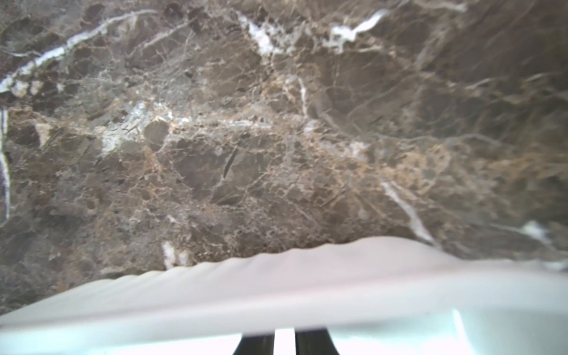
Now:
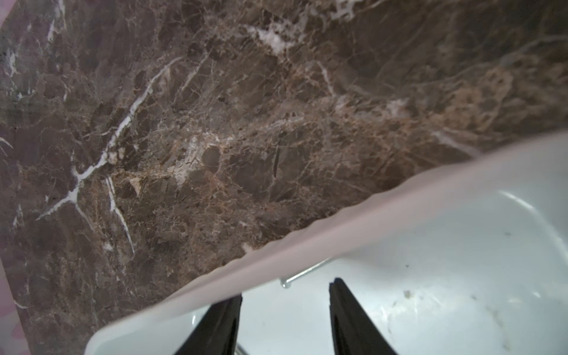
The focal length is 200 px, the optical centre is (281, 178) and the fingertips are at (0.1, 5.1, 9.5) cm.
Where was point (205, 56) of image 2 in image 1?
[184, 23]
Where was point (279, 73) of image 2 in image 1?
[258, 74]
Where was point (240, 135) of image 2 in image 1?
[198, 120]
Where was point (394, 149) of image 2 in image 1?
[347, 187]
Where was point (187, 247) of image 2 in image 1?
[90, 228]
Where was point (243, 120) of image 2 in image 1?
[206, 106]
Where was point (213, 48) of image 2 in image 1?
[196, 19]
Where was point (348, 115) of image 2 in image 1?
[314, 140]
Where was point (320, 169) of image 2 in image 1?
[273, 185]
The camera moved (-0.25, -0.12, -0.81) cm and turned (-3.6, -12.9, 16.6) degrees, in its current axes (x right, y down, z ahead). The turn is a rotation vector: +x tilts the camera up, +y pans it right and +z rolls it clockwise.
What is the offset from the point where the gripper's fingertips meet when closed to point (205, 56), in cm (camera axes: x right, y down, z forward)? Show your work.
Match in image 1: (184, 23)
Lens distortion: small, but non-square pixels can throw off triangulation
Depth by eye ≈ 13.2 cm
Right of the camera ≈ -5.1 cm
Down from the camera ≈ -7.5 cm
Offset = (right, down, depth) - fingertips = (-5.1, -7.5, 13.2) - (0.1, 5.1, 9.5) = (-5.2, -12.6, 3.7) cm
Between the fingers? no
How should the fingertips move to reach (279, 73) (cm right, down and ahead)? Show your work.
Match in image 1: (258, 74)
Lens distortion: small
Without the rotation = (258, 74) rotated by (3.6, 12.9, -16.6) degrees = (271, 64)
Parallax in y = 64 - 73 = -9 px, too small to triangulate
Depth by eye ≈ 11.5 cm
Right of the camera ≈ -0.1 cm
Down from the camera ≈ -5.6 cm
Offset = (right, down, depth) - fingertips = (-0.1, -5.6, 11.5) - (0.1, 5.1, 9.5) = (-0.2, -10.7, 2.0) cm
Between the fingers? no
